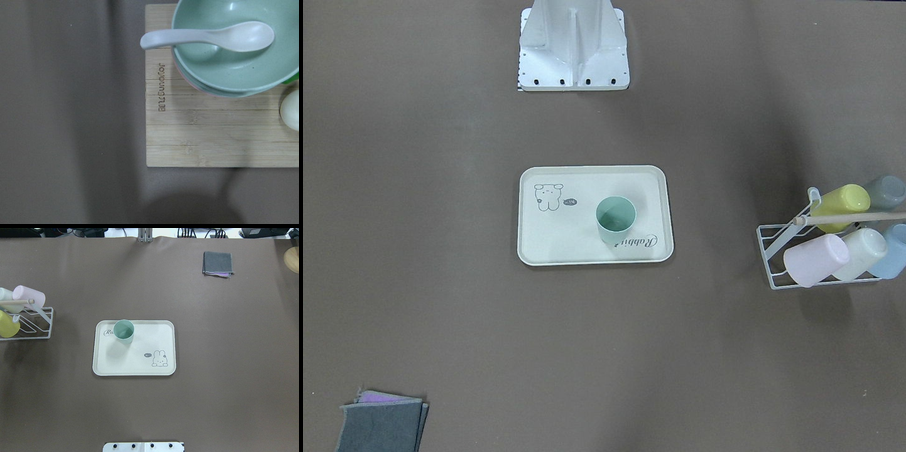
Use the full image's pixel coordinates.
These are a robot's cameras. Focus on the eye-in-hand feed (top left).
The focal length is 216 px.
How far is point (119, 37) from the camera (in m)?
0.330
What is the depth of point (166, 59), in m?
0.319
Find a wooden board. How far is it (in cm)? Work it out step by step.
Pixel: (195, 135)
Opposite edges: (145, 107), (279, 107)
Apparent size = 279 − 145 = 134 px
Physical size ≈ 19.7 cm
Distance from the camera = focal length × physical size / apparent size = 216 × 19.7 / 134 = 31.8 cm
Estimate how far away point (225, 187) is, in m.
0.337
